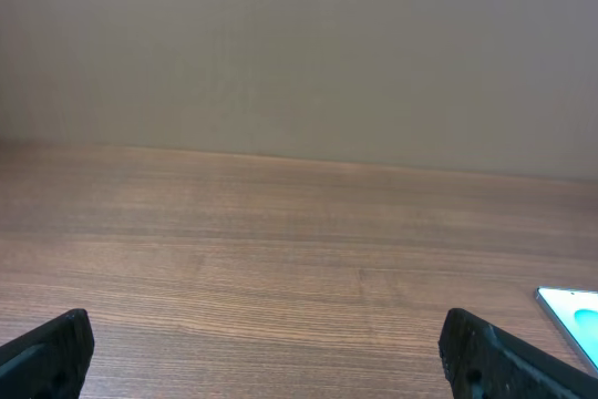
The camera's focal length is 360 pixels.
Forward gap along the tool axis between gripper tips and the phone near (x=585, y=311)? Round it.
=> 0.18 m along the approach axis.
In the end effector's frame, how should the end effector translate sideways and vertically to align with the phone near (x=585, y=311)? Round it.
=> Go 0.30 m right and 0.17 m down.
